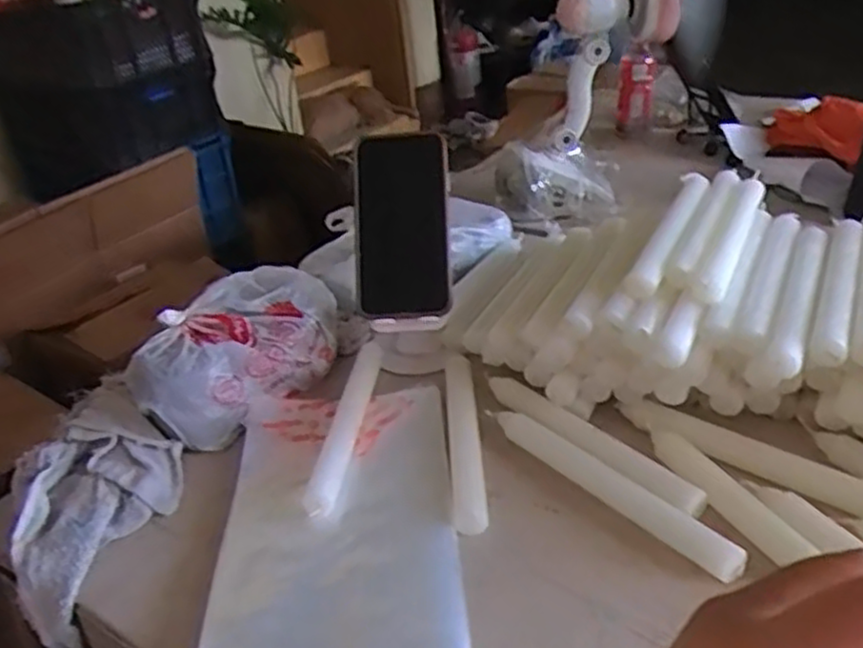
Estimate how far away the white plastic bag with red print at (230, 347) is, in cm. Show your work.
Endpoints: (142, 413), (323, 283)
Real span ≈ 18.7 cm
Apparent span = √((323 − 142)² + (413 − 283)²) = 223 px
Focal length ≈ 740 px
Distance = focal length × real span ÷ apparent span = 740 × 18.7 ÷ 223 = 62.1 cm
